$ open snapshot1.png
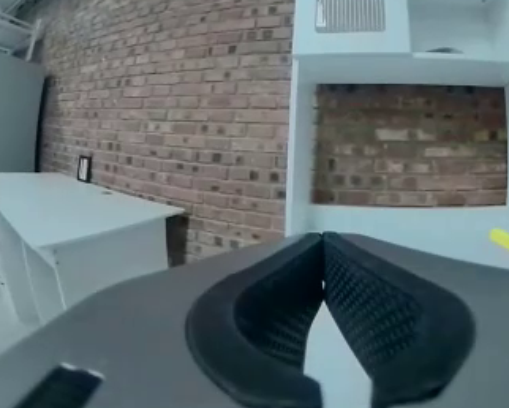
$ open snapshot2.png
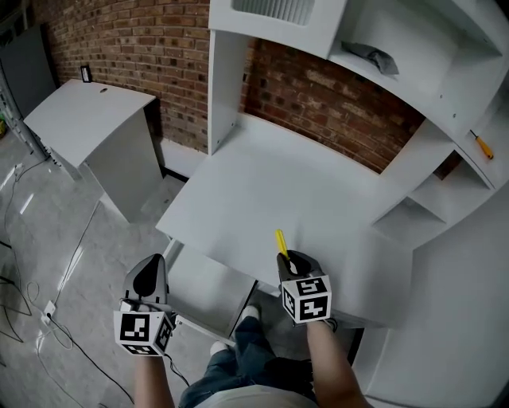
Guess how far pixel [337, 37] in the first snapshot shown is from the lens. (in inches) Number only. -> 17.8
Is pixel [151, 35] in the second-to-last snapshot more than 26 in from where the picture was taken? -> yes
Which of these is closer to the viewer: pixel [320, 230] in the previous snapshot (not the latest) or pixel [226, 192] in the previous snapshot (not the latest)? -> pixel [320, 230] in the previous snapshot (not the latest)
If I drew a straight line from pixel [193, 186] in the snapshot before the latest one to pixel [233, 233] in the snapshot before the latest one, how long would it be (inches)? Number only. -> 10.6
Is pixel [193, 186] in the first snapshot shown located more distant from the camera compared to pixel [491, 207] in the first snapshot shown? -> yes
